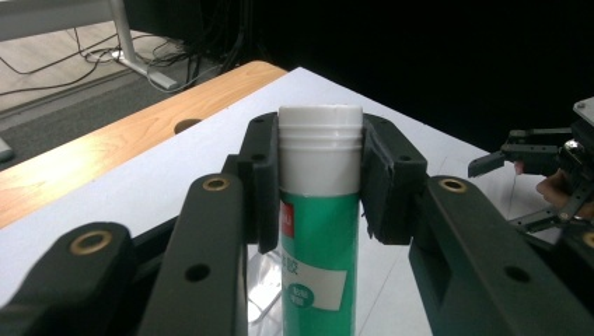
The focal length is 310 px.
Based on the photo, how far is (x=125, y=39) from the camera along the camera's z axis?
5.054 feet

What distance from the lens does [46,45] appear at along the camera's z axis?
1720mm

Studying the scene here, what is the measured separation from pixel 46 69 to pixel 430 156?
6.290ft

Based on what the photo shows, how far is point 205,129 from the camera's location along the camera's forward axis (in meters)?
0.406

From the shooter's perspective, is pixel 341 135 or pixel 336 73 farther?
pixel 336 73

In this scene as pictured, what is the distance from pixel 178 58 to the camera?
5.816 feet

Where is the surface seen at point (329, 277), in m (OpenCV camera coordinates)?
(0.011, 0.038, 0.105)

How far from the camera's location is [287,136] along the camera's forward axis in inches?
3.96

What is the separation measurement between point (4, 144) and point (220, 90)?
1132 millimetres

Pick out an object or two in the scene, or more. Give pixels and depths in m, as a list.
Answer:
- white cap [321,119]: 0.098 m
- glue stick [322,210]: 0.101 m

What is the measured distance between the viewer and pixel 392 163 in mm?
81

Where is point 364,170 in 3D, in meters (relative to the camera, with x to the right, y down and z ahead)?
(0.023, 0.001, 0.102)

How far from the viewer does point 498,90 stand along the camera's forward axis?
80.6 centimetres

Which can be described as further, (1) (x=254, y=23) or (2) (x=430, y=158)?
(1) (x=254, y=23)

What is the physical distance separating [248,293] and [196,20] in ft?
5.354

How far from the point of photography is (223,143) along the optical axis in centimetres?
39.2

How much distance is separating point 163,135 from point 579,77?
0.917 m

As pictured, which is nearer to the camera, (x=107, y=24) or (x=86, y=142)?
(x=86, y=142)
